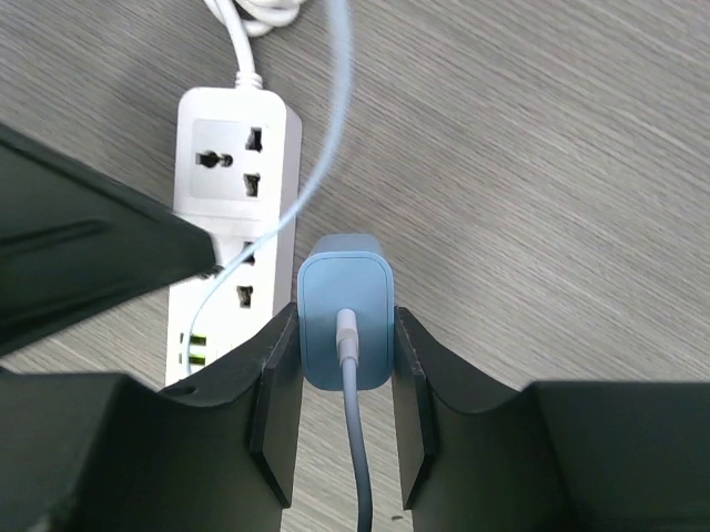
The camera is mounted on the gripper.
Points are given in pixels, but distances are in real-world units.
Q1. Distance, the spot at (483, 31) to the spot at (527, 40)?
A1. 2.2 centimetres

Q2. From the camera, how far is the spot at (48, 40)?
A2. 22.0 centimetres

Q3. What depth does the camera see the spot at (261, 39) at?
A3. 21.3 centimetres

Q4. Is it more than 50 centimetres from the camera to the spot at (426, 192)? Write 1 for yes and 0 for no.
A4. 0

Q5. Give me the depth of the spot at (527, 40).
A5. 20.6 centimetres

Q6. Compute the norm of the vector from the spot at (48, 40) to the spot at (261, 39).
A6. 11.1 centimetres

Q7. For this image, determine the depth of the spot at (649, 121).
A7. 20.5 centimetres

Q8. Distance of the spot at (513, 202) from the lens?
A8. 21.2 centimetres

